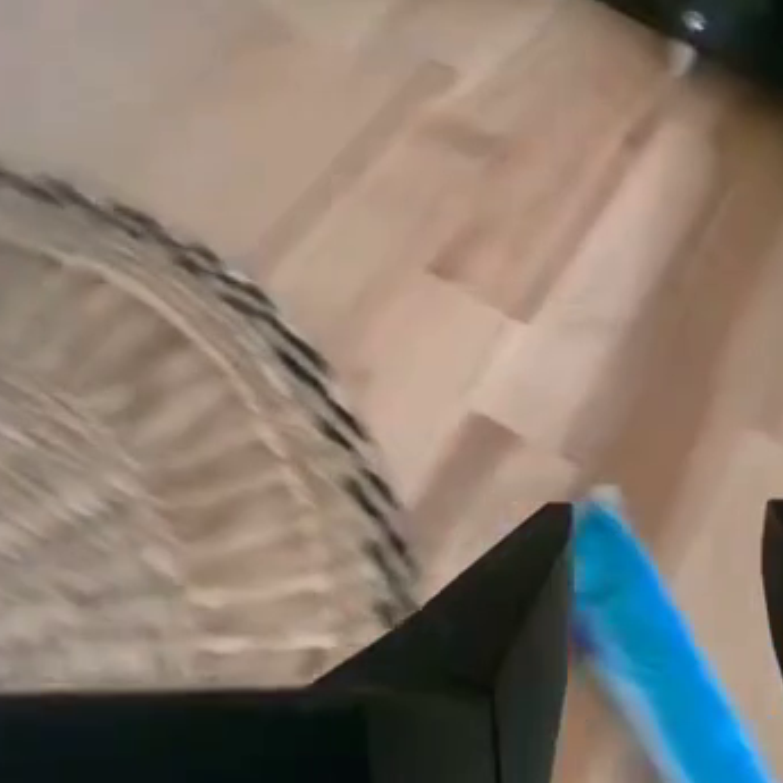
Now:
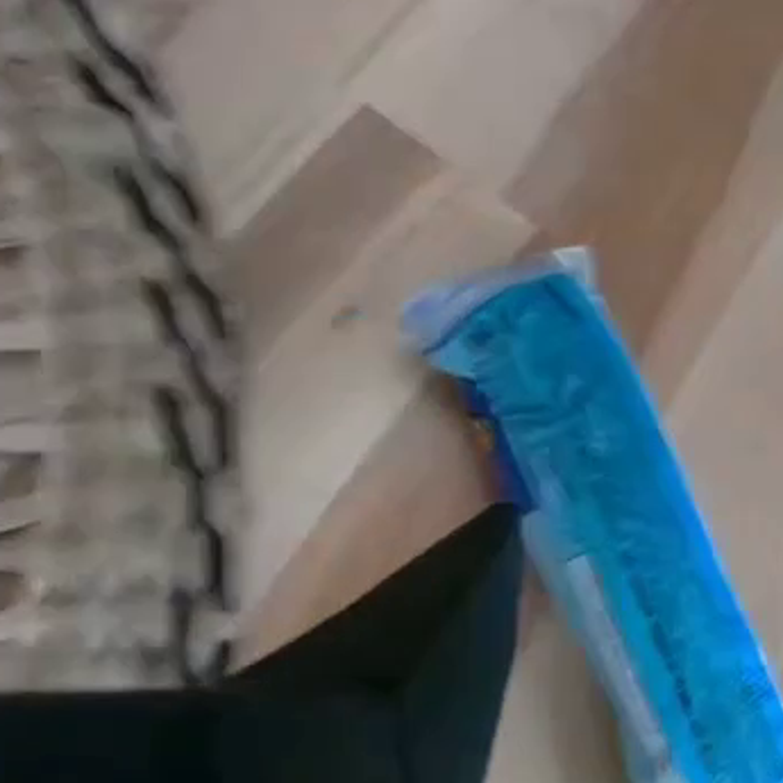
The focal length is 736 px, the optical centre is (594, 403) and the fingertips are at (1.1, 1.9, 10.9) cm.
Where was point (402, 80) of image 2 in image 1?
[494, 389]
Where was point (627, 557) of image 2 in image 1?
[652, 679]
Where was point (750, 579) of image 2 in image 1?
[739, 692]
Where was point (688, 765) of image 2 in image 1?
out of view
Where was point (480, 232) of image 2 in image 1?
[546, 479]
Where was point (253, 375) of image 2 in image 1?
[428, 588]
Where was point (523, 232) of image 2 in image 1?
[573, 474]
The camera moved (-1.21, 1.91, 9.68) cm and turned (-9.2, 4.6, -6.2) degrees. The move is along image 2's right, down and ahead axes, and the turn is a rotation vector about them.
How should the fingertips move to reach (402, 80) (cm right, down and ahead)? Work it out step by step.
Match in image 1: (494, 389)
Lens distortion: small
With the camera's turn undone = (494, 389) rotated by (9.2, -4.6, 6.2) degrees = (439, 254)
Parallax in y = 254 − 80 = 174 px
Pixels from centre = 254 − 403 = -149 px
Depth = (focal length × move down − pixels from centre × move ahead) ÷ parallax = (736 × 1.91 − (-149) × 9.68) ÷ 174 = (1405.76 − (-1442.32)) ÷ 174 = 2848.08 ÷ 174 = 16.4 cm
Right of the camera = (x − centre x) × depth ÷ focal length = (402 − 594) × 16.4 ÷ 736 = -4.3 cm
Down from the camera = (y − centre y) × depth ÷ focal length = (80 − 403) × 16.4 ÷ 736 = -7.2 cm
From the fingertips = (right, down, depth) − fingertips = (-4.3, -7.2, 16.4) − (1.1, 1.9, 10.9) = (-5.4, -9.1, 5.5) cm
Would closing now pinch that exact spot? no
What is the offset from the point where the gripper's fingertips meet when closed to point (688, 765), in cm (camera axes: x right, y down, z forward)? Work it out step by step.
Match in image 1: out of view, so can't triangulate
Depth by eye ≈ 12.2 cm
Right of the camera = (x − centre x) × depth ÷ focal length = (688 − 594) × 12.2 ÷ 736 = 1.6 cm
Down from the camera = (y − centre y) × depth ÷ focal length = (765 − 403) × 12.2 ÷ 736 = 6.0 cm
From the fingertips = (right, down, depth) − fingertips = (1.6, 6.0, 12.2) − (1.1, 1.9, 10.9) = (0.5, 4.1, 1.3) cm
Would closing now pinch that exact spot? no
